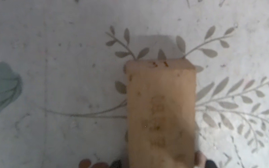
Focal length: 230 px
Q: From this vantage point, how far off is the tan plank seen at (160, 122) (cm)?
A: About 8.5 cm.
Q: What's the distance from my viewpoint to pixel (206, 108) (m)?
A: About 0.099 m.
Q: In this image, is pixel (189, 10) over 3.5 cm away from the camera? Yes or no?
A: Yes.
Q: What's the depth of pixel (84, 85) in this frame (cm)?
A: About 9.4 cm.
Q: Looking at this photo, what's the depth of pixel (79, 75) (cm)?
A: About 9.3 cm.
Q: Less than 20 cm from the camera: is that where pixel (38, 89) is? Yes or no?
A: Yes.
